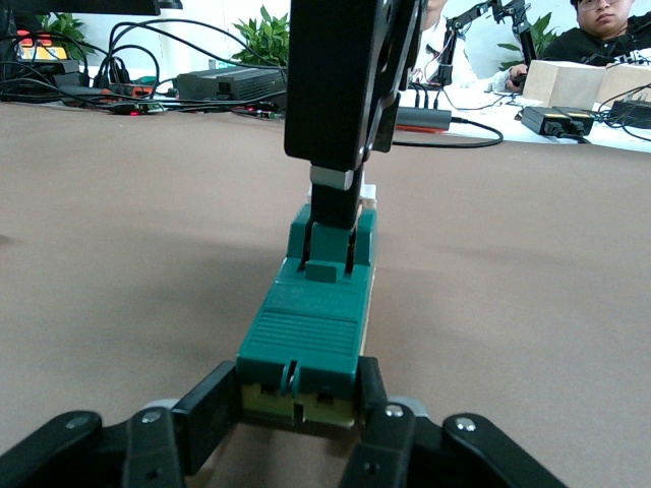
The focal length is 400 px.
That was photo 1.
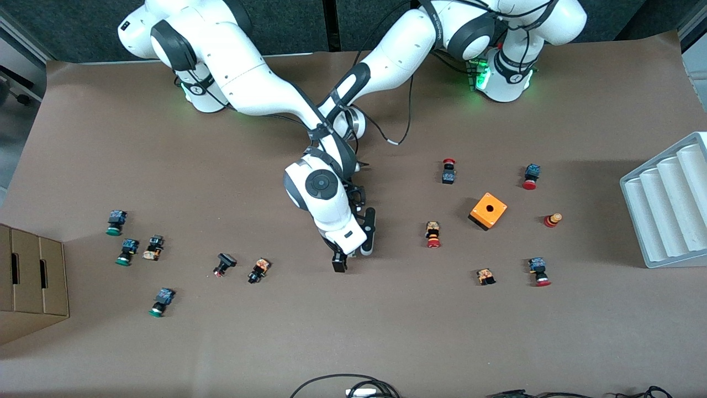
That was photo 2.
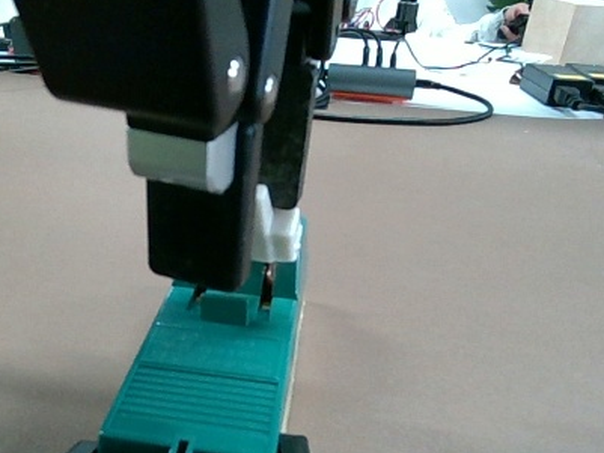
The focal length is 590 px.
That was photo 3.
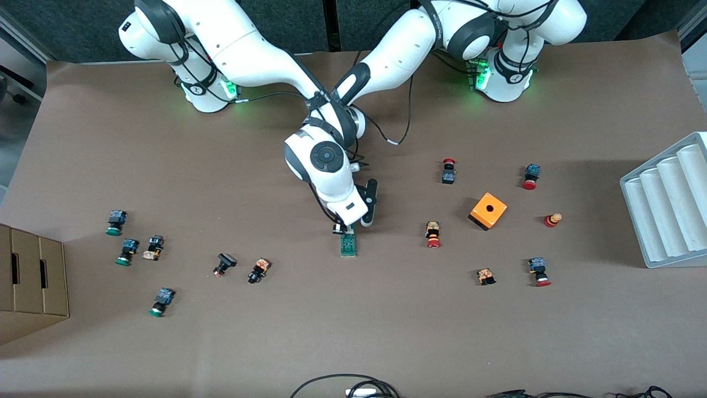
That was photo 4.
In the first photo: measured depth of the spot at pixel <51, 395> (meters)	0.156
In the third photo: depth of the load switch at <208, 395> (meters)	0.147
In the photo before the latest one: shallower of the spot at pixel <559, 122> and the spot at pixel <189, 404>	spot at pixel <189, 404>
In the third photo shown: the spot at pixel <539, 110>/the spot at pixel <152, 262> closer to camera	spot at pixel <152, 262>
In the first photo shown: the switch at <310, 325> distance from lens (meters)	0.153
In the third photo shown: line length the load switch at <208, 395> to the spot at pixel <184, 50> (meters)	0.088
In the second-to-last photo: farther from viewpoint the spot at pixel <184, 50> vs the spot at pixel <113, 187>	spot at pixel <113, 187>
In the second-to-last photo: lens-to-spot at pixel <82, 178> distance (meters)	0.362
